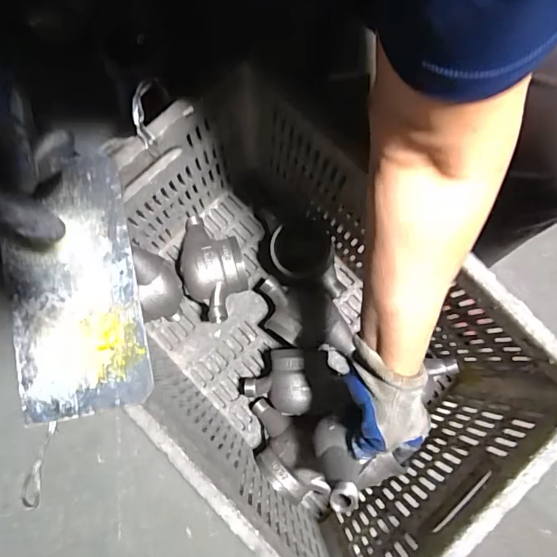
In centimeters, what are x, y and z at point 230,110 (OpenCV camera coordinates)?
(-5.6, -19.6, 54.9)

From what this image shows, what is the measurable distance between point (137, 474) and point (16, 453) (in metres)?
0.183

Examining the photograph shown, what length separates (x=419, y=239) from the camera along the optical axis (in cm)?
34.6

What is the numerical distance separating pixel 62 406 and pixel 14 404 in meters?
0.341

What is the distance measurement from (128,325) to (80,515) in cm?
37.6

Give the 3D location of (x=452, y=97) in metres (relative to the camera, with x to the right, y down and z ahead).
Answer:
(0.091, -0.095, 0.255)

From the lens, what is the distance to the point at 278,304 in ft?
2.067

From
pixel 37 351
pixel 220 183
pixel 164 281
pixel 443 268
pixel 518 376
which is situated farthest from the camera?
pixel 220 183

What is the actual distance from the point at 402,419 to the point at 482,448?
0.459 feet

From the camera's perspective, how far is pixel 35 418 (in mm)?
403

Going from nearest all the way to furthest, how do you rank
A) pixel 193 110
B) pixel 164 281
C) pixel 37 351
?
1. pixel 37 351
2. pixel 193 110
3. pixel 164 281

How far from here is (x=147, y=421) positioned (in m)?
0.409

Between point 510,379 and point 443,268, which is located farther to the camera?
point 510,379

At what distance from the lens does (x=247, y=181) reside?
2.473 ft

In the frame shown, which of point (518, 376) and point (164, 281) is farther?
point (164, 281)

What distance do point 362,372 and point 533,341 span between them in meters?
0.165

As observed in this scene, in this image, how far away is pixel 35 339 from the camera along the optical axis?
0.415m

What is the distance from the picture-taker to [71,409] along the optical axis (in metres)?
0.405

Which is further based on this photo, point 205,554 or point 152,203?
point 205,554

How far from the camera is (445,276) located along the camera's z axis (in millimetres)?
369

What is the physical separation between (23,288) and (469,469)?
46.5 cm

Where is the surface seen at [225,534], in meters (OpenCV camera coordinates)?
(-0.073, 0.352, 0.639)

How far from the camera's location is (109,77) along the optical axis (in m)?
0.686
